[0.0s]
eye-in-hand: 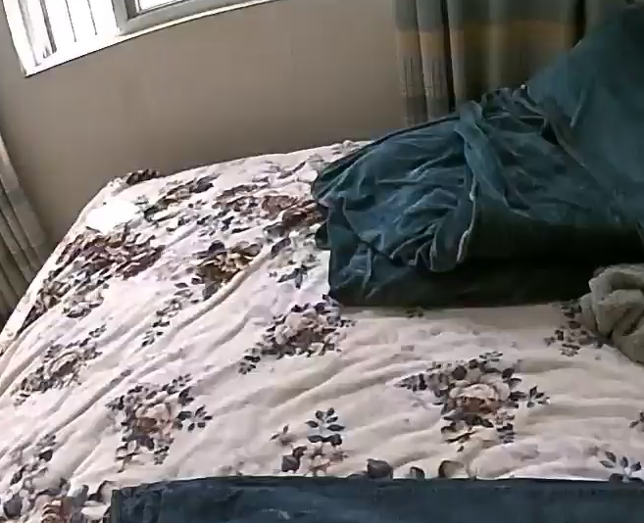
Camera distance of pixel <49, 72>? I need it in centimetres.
Roughly 197 cm
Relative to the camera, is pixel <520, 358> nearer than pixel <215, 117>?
Yes
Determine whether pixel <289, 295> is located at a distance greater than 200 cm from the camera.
No
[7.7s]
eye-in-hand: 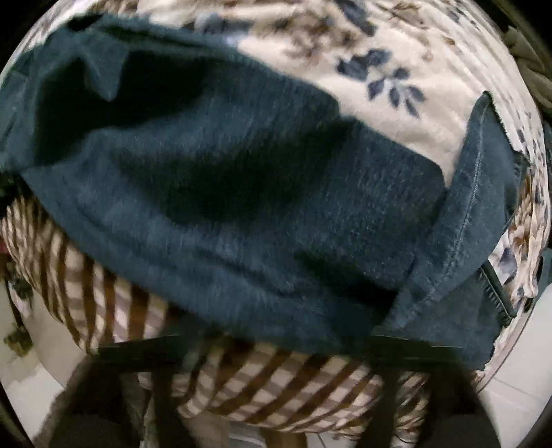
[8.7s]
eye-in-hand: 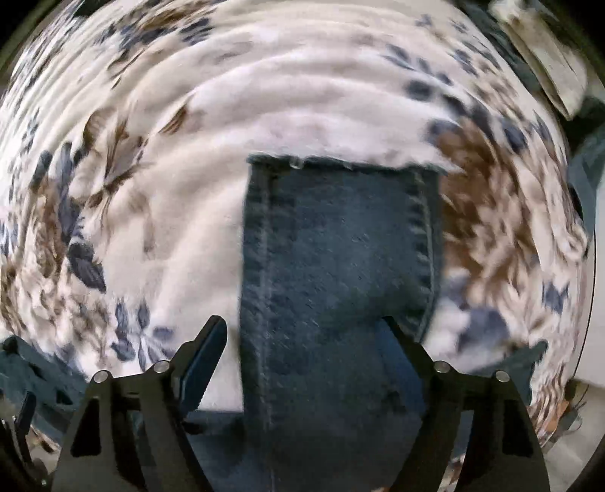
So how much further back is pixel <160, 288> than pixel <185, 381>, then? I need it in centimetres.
Roughly 6 cm
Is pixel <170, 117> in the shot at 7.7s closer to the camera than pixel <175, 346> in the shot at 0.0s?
Yes
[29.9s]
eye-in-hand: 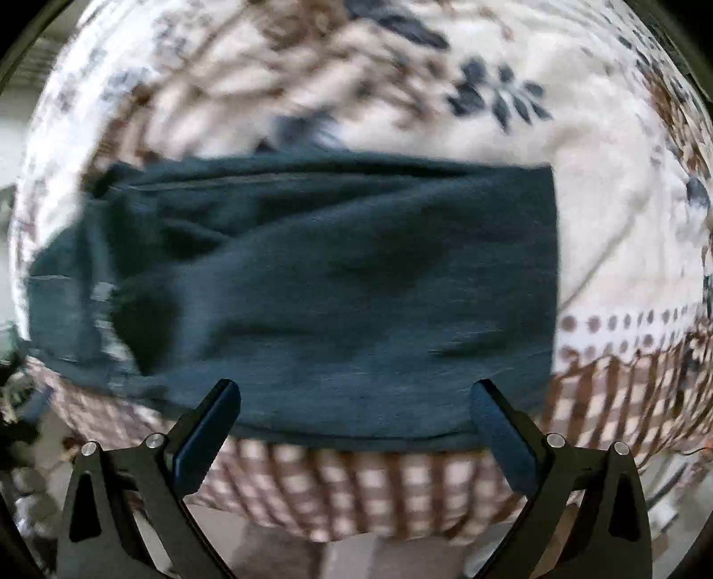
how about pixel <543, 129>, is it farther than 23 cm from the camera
No
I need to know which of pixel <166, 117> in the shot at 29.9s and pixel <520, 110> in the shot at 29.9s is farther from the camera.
Pixel <166, 117> in the shot at 29.9s
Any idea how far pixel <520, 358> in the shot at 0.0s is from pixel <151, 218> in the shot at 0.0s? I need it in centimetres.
Roughly 111 cm
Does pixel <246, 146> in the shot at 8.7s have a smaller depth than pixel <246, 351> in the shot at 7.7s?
No
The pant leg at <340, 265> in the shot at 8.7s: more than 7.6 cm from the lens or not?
Yes
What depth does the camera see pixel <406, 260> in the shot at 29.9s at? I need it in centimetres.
Roughly 13 cm
